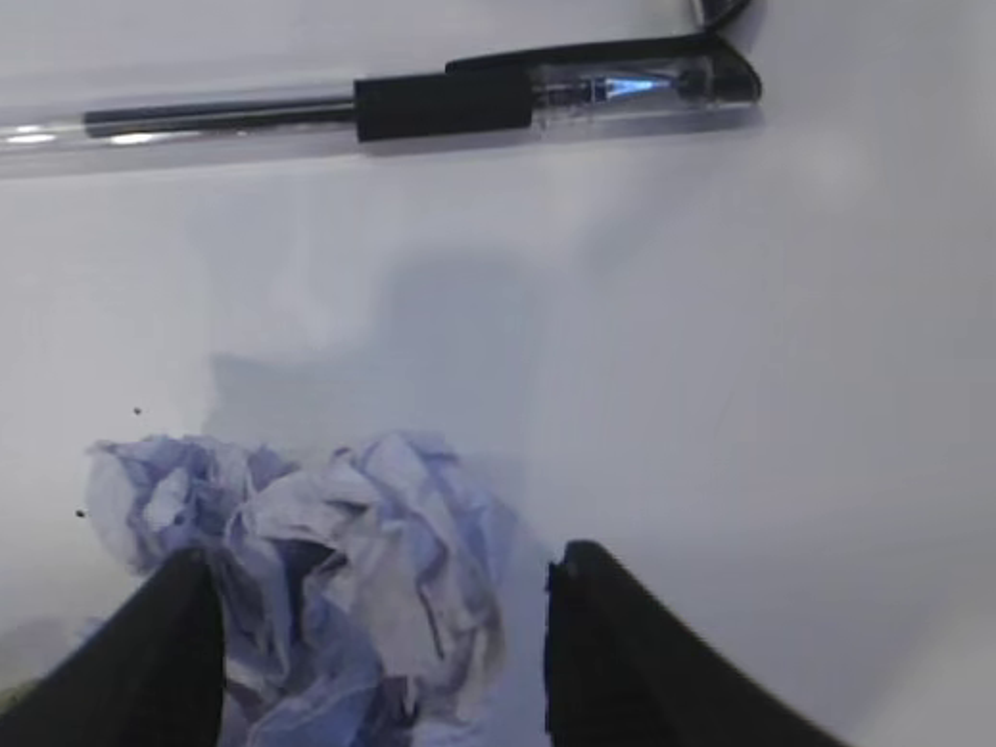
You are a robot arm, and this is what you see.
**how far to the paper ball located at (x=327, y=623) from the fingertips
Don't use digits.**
Two centimetres.

